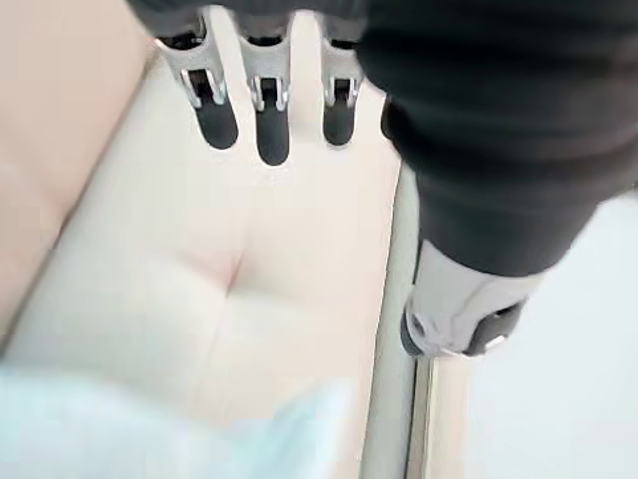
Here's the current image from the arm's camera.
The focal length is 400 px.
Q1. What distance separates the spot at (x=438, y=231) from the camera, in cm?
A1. 6.4cm

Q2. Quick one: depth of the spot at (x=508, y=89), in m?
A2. 0.046m

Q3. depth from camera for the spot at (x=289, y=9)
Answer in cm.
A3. 6.5cm

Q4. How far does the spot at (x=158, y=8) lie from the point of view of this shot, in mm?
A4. 72mm

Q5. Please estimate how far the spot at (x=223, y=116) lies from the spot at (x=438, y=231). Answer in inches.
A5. 4.9in

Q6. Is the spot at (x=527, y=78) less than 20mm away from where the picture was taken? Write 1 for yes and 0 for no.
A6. 0

